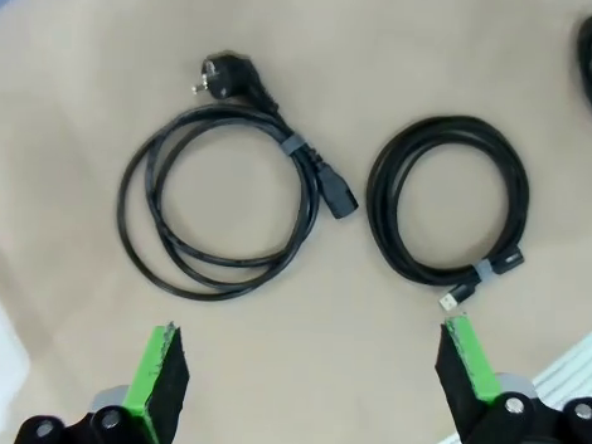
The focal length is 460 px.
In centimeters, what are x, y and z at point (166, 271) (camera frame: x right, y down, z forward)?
(-11.0, 4.2, 37.8)

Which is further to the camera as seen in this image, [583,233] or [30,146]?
[583,233]

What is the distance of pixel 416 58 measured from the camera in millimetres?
381

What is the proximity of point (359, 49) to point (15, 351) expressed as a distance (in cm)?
41.1

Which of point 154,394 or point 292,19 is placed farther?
point 292,19

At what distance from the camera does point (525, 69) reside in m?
0.389

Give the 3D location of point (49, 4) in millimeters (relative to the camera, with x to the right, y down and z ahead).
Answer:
(-232, -202, 350)

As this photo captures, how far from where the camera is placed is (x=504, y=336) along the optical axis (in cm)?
40.9

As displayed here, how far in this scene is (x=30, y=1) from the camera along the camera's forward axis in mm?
348

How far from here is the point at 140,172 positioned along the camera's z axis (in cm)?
37.0

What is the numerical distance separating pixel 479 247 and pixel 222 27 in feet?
0.993

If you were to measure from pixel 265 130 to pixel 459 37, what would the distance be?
20.2 cm

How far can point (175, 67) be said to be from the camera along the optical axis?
1.199 ft

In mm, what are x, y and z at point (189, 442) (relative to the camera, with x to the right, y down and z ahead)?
(-102, 209, 392)

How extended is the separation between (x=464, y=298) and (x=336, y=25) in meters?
0.263

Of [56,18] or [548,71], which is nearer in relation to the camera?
[56,18]

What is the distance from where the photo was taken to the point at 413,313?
399mm

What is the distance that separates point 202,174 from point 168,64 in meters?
0.100

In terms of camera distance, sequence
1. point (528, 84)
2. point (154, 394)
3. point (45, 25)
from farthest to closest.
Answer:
point (528, 84) > point (45, 25) > point (154, 394)

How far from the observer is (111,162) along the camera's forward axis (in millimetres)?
367

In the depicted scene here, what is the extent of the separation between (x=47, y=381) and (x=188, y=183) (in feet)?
0.781

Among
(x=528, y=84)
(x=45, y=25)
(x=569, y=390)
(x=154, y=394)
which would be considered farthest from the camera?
(x=569, y=390)

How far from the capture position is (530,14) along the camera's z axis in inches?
15.18
